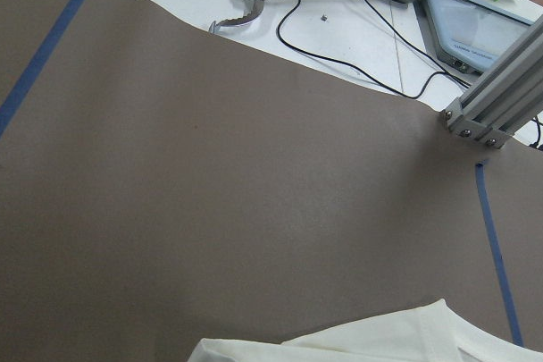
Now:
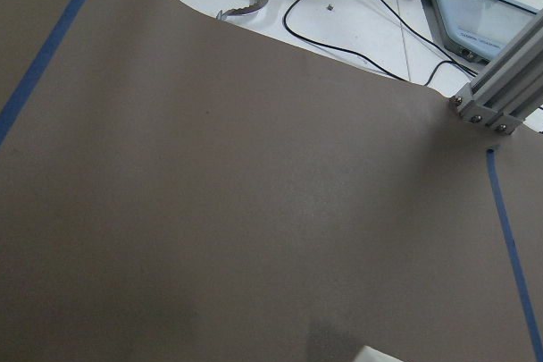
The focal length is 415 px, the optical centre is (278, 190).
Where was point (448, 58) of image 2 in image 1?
[441, 69]
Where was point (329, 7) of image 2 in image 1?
[324, 18]
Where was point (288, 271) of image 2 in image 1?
[273, 288]
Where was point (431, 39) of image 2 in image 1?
[425, 50]
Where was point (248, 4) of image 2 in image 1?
[242, 15]
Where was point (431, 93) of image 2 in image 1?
[422, 107]
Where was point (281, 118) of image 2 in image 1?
[270, 132]
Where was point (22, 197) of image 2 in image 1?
[7, 213]
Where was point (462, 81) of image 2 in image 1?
[454, 93]
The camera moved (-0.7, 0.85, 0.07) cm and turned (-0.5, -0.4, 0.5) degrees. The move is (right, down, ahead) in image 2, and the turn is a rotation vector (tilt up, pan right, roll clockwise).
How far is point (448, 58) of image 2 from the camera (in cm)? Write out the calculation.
Same point in image 1: (441, 69)
Lens distortion: small
With the camera's turn undone = (441, 69) rotated by (0.5, 0.4, -0.5) degrees = (444, 63)
Parallax in y = 63 - 58 = 5 px, too small to triangulate
Depth ≈ 70.4 cm
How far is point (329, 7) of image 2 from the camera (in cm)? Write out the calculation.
Same point in image 1: (324, 18)
Lens distortion: small
With the camera's turn undone = (324, 18) rotated by (0.5, 0.4, -0.5) degrees = (326, 13)
Parallax in y = 13 - 7 = 6 px, too small to triangulate
Depth ≈ 66.0 cm
